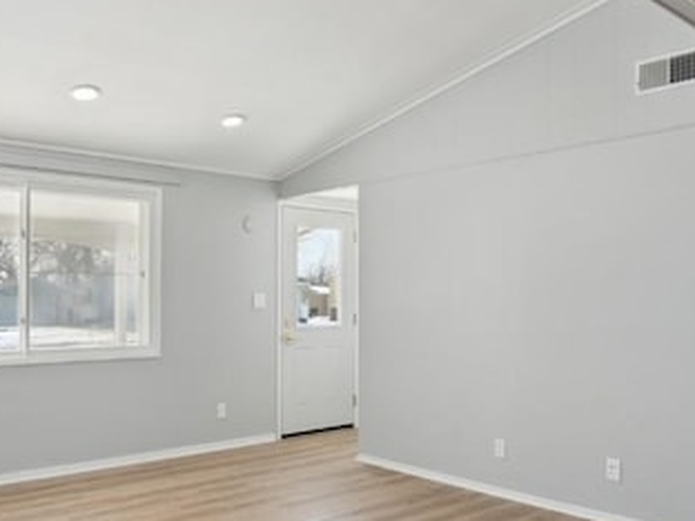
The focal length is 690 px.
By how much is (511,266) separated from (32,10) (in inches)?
123

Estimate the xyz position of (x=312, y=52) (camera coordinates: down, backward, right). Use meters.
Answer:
(-1.22, -4.17, -0.23)

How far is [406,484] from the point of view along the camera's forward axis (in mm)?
4737

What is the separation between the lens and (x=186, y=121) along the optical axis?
476 centimetres

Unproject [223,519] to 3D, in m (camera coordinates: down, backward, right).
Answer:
(1.51, -3.84, -0.72)

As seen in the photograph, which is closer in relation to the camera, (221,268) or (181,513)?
(181,513)

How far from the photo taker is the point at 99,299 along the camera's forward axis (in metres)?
5.11

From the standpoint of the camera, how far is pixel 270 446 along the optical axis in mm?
5820

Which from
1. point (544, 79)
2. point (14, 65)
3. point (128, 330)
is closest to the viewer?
point (14, 65)

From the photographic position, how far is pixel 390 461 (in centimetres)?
516

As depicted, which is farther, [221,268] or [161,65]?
[221,268]

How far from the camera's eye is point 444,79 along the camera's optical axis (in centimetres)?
484

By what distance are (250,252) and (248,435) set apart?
1.60 meters

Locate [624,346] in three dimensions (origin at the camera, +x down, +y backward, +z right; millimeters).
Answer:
(497, -4041, 1536)

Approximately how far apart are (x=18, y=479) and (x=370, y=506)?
2442 millimetres

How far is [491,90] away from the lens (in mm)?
4684

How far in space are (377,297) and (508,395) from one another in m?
1.28

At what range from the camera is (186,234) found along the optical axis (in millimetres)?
5547

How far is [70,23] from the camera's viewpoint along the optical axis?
11.2ft

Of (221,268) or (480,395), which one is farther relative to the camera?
(221,268)

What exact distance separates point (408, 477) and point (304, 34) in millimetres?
3066

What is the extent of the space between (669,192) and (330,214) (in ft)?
11.0

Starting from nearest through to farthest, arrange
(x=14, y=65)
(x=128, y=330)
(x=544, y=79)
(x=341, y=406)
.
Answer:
1. (x=14, y=65)
2. (x=544, y=79)
3. (x=128, y=330)
4. (x=341, y=406)
